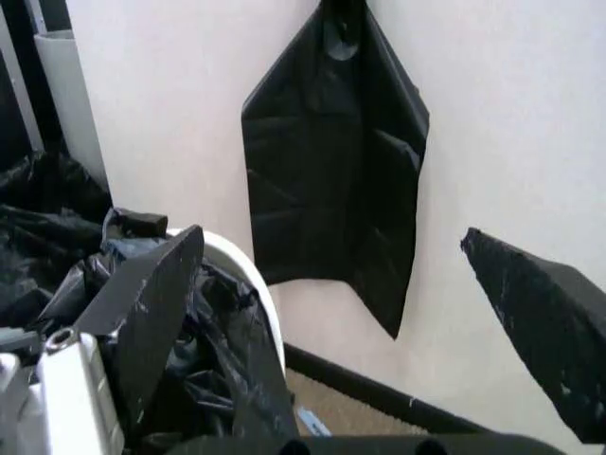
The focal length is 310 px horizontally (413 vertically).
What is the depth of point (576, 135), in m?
0.359
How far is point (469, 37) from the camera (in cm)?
37.3
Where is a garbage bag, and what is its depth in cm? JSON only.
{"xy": [335, 118], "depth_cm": 46.3}
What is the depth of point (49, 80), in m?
0.903
